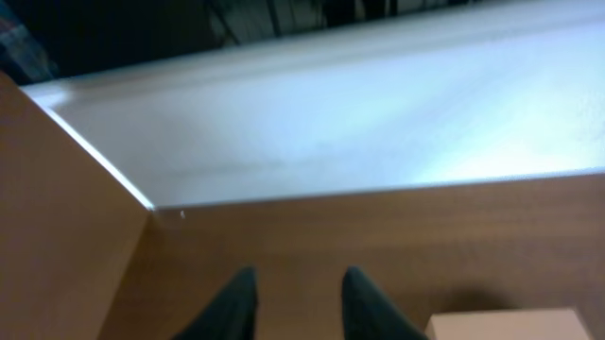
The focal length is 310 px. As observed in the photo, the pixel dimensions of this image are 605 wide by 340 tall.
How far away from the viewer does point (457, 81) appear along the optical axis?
0.529 metres

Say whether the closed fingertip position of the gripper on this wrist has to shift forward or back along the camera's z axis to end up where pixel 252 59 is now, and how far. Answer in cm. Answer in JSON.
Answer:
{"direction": "forward", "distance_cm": 43.0}

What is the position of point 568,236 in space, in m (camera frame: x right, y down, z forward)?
(0.523, 0.131, 0.600)

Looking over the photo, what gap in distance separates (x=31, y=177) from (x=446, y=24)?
2.544 feet

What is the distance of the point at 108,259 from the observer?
28.49 inches

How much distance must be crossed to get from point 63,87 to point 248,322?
2.421 ft

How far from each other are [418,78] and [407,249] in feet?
1.151

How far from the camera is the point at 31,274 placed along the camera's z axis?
0.552m

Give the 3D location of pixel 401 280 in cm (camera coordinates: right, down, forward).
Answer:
(19.4, 22.1, 61.2)

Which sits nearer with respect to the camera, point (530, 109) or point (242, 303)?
point (242, 303)

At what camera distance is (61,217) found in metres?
0.622

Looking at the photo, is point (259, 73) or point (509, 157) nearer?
point (259, 73)

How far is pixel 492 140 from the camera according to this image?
0.629 meters

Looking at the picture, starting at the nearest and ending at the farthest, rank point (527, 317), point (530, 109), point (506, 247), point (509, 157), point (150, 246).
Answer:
point (527, 317), point (530, 109), point (506, 247), point (509, 157), point (150, 246)

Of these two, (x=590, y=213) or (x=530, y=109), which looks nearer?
(x=530, y=109)

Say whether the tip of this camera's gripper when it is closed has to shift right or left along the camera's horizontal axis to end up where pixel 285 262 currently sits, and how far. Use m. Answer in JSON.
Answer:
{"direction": "left", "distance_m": 0.043}

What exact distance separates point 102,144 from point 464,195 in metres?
0.843

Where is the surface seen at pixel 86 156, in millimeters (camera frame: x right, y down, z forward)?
(-502, -33, 700)

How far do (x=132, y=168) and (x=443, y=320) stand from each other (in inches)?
29.34

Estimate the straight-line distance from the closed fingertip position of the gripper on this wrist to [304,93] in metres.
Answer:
0.504

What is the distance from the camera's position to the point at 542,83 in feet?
1.712

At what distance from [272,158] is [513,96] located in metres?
0.487

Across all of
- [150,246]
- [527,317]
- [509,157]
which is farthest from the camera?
[150,246]

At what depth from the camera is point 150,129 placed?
657 mm

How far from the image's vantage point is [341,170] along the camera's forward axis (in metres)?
0.728

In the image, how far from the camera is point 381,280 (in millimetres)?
620

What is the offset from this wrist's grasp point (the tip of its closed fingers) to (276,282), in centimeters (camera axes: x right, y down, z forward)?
(-5.9, 21.0, 56.8)
